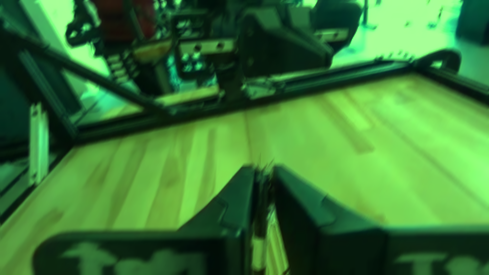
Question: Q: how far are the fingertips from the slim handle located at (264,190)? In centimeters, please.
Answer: roughly 1.3 cm

